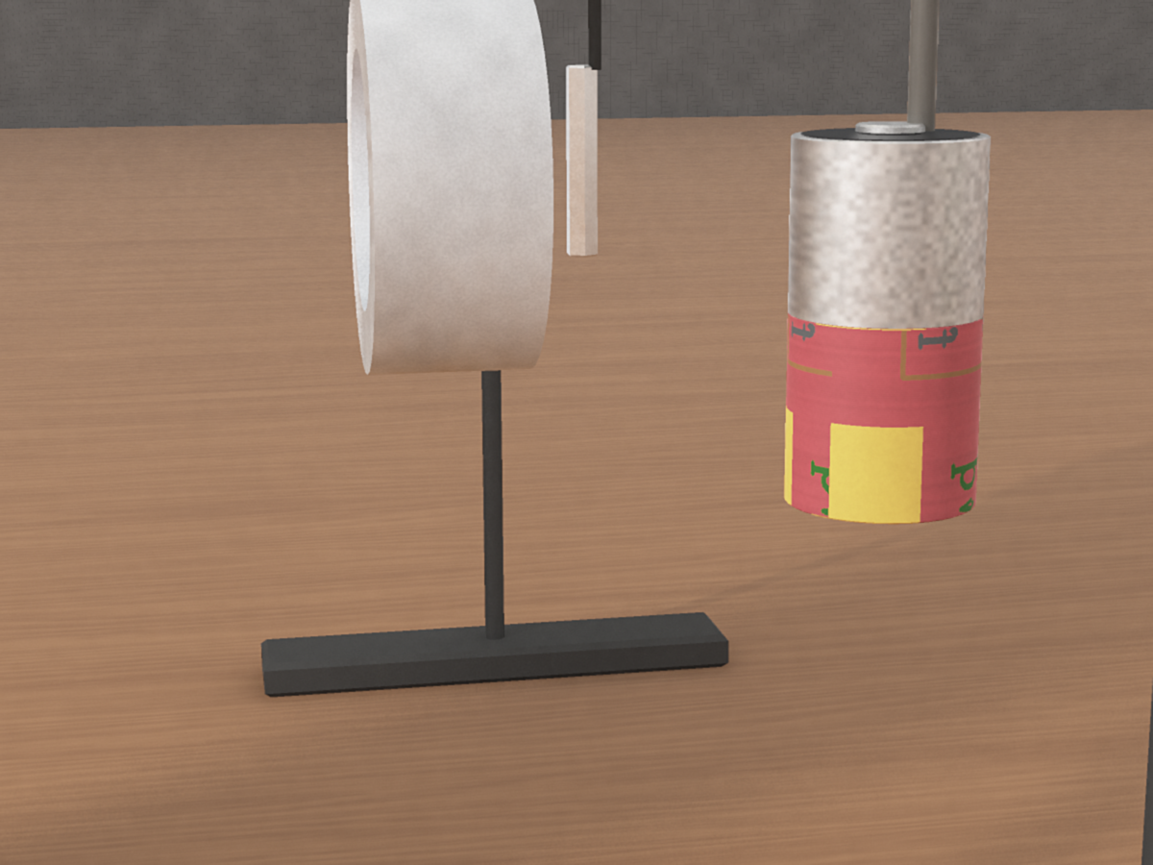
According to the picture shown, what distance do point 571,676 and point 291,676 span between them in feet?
0.314

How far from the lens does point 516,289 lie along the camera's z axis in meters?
0.540

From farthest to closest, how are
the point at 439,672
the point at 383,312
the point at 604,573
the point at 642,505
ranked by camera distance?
the point at 642,505 > the point at 604,573 > the point at 439,672 > the point at 383,312

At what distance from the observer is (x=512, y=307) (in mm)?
544

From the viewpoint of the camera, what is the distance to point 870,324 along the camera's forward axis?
25.4cm

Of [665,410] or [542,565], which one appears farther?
[665,410]

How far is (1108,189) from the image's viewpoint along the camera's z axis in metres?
2.360

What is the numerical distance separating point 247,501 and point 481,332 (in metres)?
0.398

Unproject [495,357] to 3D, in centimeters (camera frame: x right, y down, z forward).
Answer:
(-2.3, -2.1, 56.4)

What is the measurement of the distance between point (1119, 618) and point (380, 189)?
0.365 meters

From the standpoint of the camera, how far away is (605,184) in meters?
2.458

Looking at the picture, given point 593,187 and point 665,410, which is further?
point 665,410

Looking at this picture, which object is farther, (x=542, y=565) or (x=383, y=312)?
(x=542, y=565)

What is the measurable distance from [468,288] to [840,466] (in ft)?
0.947

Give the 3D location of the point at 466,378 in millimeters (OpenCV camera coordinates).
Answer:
(-68, -33, 1217)

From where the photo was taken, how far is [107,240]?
1909 mm

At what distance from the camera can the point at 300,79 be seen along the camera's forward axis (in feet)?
11.876

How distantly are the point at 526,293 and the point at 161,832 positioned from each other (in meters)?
0.183

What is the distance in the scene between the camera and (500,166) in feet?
1.727

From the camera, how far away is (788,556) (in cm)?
82.9

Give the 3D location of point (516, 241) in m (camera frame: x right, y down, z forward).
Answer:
(-0.016, -0.051, 0.532)

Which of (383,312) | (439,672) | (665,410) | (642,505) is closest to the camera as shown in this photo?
(383,312)

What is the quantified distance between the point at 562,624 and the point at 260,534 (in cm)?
21.2
